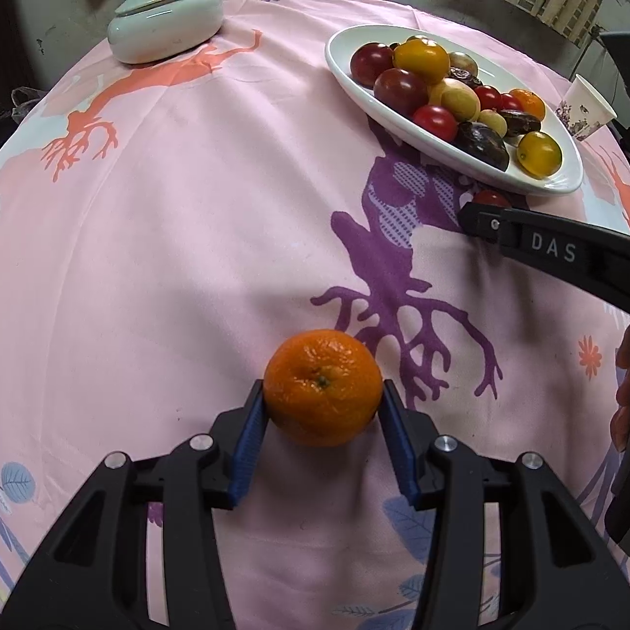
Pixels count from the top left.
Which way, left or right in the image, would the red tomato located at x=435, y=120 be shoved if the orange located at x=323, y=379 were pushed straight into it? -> Right.
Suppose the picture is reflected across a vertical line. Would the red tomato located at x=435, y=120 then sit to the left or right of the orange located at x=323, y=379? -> Left.
